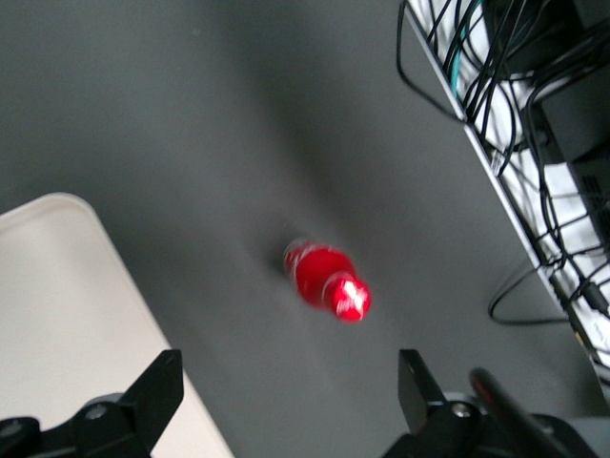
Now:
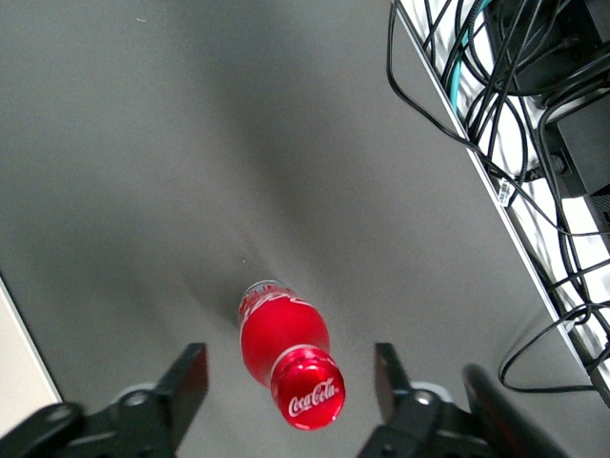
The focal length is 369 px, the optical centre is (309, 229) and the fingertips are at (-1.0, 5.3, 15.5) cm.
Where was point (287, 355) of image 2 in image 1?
[332, 279]
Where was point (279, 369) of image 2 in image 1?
[329, 287]
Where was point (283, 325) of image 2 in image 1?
[325, 262]
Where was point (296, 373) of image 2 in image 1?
[339, 288]
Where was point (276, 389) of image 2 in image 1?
[327, 299]
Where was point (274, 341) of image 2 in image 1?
[321, 272]
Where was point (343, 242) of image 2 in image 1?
[362, 207]
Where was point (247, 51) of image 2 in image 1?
[281, 51]
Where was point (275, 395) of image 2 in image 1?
[326, 302]
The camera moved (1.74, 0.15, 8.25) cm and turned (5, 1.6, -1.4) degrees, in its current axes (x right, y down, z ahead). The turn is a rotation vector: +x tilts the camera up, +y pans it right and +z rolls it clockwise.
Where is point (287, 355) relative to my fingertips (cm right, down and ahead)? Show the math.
In image 1: (332, 279)
Lens distortion: small
With the camera's turn undone = (332, 279) rotated by (-5, -1.6, 1.4) degrees = (320, 313)
Disparity in y = 313 − 355 = -42 px
Pixels from centre = 313 − 229 = 84 px
Depth = (focal length × move down − pixels from centre × move ahead) / disparity = (369 × 0.15 − 84 × 8.25) / (-42) = (55.35 − 693) / (-42) = -637.65 / (-42) = 15.2 cm
Right of the camera = (x − centre x) × depth / focal length = (287 − 309) × 15.2 / 369 = -0.9 cm
Down from the camera = (y − centre y) × depth / focal length = (355 − 229) × 15.2 / 369 = 5.2 cm
Offset = (right, down, depth) − fingertips = (-0.9, 5.2, 15.2) − (-1.0, 5.3, 15.5) = (0.1, -0.1, -0.3) cm
Between the fingers? yes
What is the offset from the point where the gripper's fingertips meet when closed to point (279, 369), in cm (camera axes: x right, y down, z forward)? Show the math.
In image 1: (329, 287)
Lens distortion: small
With the camera's turn undone = (329, 287) rotated by (-5, -1.6, 1.4) degrees = (317, 321)
Disparity in y = 321 − 369 = -48 px
Pixels from centre = 321 − 229 = 92 px
Depth = (focal length × move down − pixels from centre × move ahead) / disparity = (369 × 0.15 − 92 × 8.25) / (-48) = (55.35 − 759) / (-48) = -703.65 / (-48) = 14.7 cm
Right of the camera = (x − centre x) × depth / focal length = (279 − 309) × 14.7 / 369 = -1.2 cm
Down from the camera = (y − centre y) × depth / focal length = (369 − 229) × 14.7 / 369 = 5.6 cm
Offset = (right, down, depth) − fingertips = (-1.2, 5.6, 14.7) − (-1.0, 5.3, 15.5) = (-0.2, 0.3, -0.8) cm
Between the fingers? yes
